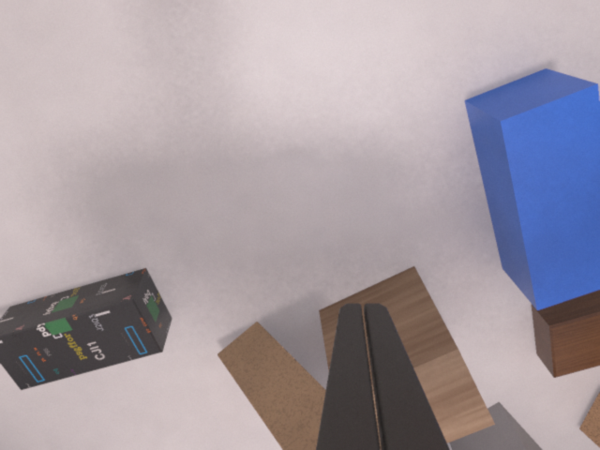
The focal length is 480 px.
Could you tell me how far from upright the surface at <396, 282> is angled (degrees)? ~0 degrees
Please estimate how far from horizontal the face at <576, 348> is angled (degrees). ~0 degrees
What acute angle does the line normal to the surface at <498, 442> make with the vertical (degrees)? ~90 degrees
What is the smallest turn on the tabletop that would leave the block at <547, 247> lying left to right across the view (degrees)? ~69 degrees
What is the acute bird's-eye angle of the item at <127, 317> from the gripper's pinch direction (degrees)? ~15 degrees
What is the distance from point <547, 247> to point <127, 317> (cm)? ~22.3 centimetres
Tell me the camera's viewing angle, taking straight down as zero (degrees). ~27 degrees
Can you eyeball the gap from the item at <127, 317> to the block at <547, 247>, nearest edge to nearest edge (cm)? ~19.9 centimetres
